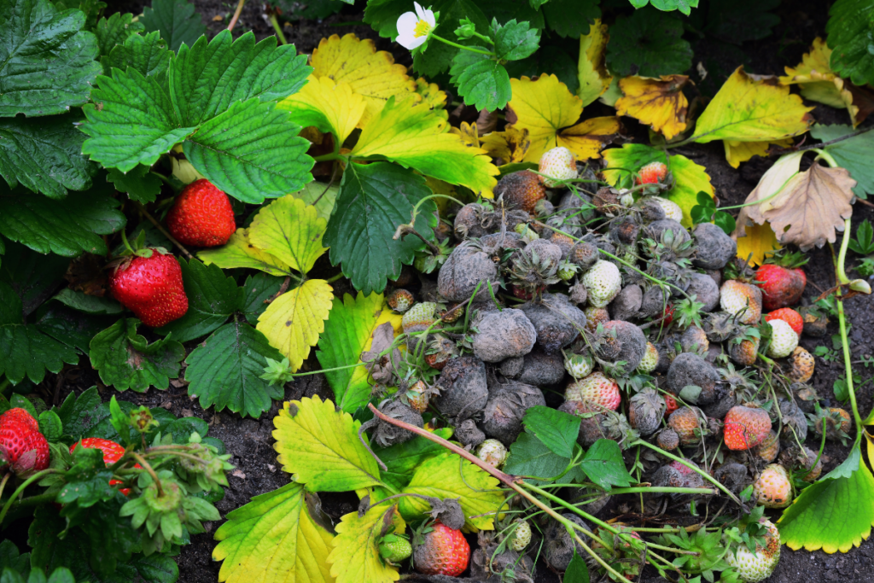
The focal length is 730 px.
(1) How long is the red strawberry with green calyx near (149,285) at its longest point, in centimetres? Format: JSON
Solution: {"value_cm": 4.2}
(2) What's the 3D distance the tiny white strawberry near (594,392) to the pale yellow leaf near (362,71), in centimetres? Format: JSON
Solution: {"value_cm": 19.7}
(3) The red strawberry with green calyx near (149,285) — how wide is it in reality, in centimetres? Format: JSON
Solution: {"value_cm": 2.9}
